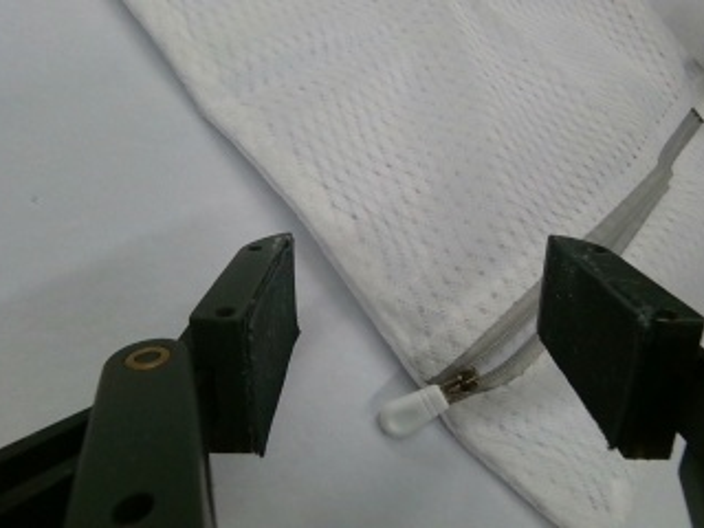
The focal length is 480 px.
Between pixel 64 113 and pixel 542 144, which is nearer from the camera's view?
pixel 64 113

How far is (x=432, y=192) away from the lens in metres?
0.18

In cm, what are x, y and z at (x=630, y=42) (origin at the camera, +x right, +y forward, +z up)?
(16.9, 28.0, 13.4)

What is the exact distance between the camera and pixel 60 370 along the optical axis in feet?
0.39

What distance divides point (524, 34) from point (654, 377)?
218 millimetres

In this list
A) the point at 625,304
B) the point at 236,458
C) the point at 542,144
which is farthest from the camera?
the point at 542,144

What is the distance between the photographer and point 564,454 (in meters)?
0.15

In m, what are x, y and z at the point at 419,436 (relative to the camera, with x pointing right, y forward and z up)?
(0.020, 0.142, -0.052)

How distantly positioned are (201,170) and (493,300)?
4.27 inches

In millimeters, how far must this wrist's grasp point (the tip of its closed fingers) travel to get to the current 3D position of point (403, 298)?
44

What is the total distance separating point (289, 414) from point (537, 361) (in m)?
0.09

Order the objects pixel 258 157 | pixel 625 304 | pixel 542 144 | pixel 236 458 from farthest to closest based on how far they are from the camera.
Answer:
pixel 542 144, pixel 258 157, pixel 236 458, pixel 625 304

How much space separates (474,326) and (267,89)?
0.364 ft

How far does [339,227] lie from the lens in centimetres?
15.8

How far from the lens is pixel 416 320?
0.505 ft

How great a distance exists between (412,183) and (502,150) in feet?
0.17

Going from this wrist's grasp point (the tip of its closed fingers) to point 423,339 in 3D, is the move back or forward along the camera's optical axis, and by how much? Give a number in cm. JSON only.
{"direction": "forward", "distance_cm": 3.9}

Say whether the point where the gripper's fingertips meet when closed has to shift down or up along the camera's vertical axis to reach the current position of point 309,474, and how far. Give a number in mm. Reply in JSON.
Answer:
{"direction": "down", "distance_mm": 50}

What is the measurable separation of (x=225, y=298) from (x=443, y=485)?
95mm

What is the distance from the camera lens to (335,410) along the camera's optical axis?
0.14 metres

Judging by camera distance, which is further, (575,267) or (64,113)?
(64,113)

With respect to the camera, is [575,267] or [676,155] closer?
[575,267]

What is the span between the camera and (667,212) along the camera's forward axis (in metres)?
0.23

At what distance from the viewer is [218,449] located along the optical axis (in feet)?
0.27

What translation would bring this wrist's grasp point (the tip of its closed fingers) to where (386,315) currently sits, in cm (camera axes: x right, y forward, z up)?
(-0.4, 3.9, -1.0)

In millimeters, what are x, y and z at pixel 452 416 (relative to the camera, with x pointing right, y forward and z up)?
(31, 144, -47)

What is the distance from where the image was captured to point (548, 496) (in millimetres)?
147
